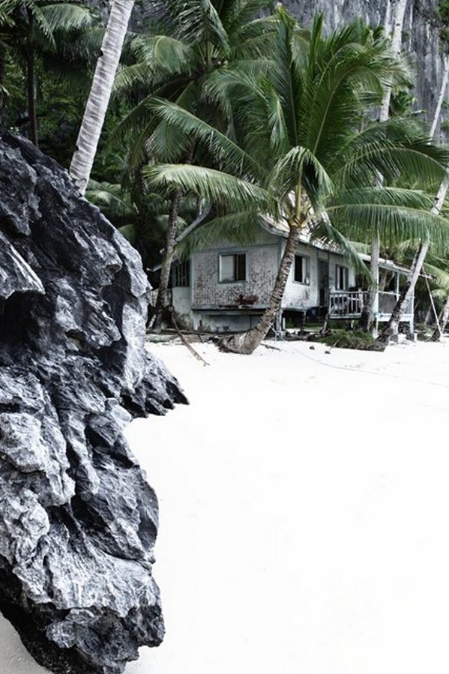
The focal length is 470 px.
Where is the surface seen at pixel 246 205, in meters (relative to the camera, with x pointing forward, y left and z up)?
(10.12, -0.48, 2.79)

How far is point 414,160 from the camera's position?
9.17 m

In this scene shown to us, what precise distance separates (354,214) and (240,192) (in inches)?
94.0

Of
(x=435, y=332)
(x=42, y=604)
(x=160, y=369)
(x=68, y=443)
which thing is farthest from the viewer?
(x=435, y=332)

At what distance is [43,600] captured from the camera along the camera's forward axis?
6.21 ft

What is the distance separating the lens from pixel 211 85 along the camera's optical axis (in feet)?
38.3

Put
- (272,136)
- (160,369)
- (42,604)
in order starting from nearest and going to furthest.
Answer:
(42,604) → (160,369) → (272,136)

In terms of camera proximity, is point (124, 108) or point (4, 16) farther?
point (124, 108)

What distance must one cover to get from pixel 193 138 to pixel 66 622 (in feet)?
39.3

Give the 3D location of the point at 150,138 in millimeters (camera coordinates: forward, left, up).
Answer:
(12253, 1892, 5066)

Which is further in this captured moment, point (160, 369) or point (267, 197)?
point (267, 197)

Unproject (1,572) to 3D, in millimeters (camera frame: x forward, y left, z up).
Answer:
(2086, 996, -1049)

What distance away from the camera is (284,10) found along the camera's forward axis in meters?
9.99

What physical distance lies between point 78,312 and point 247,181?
8.09 metres

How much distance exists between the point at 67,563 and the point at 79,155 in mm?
5256

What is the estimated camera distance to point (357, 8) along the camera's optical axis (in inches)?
1595

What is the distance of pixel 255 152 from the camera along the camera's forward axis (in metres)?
10.2

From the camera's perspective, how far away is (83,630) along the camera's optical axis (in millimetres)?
1995

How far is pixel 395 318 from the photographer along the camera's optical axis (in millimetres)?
15436

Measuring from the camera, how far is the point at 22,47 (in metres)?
13.6

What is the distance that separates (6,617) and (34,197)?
2510mm

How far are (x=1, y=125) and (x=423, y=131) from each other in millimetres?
9330

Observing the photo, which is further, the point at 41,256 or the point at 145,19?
the point at 145,19
